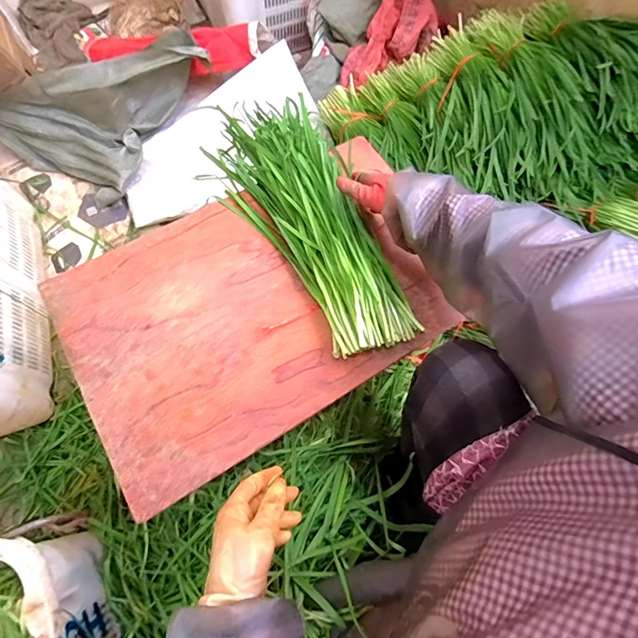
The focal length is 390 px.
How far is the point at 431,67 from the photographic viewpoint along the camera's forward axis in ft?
3.32

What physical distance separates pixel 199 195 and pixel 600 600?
1072mm

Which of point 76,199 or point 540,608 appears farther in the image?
point 76,199

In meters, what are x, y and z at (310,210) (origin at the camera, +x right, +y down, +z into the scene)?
(-0.012, -0.161, 0.583)

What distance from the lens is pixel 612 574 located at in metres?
0.21

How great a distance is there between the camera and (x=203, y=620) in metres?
0.31

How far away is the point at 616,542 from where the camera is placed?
0.22m

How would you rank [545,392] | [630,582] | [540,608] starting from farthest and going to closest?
1. [545,392]
2. [540,608]
3. [630,582]

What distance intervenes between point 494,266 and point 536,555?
25.8 centimetres

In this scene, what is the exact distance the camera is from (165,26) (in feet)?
4.20

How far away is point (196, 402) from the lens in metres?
0.54

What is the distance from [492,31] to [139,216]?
1.00 m

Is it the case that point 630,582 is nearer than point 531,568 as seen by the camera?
Yes

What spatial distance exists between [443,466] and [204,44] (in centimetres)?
119.6

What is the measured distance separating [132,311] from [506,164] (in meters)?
0.78

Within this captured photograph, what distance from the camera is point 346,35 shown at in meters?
1.15

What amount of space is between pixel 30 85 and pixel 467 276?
1181 mm

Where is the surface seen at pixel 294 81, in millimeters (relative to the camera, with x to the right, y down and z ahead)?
(-66, -647, 1067)

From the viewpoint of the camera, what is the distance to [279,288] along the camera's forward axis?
0.60 m

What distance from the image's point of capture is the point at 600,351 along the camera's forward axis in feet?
0.98

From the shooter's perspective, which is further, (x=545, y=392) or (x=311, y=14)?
(x=311, y=14)

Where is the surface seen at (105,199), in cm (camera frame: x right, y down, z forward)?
(-56.6, -31.5, 103.8)

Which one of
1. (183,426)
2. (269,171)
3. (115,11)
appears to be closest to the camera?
(183,426)
